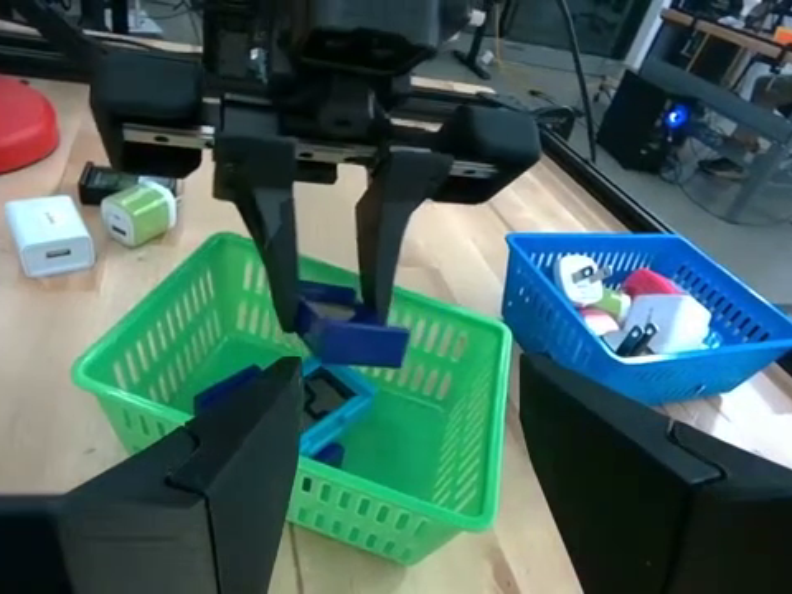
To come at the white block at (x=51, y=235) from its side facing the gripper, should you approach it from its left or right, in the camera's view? right
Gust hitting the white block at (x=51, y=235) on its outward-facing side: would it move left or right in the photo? right
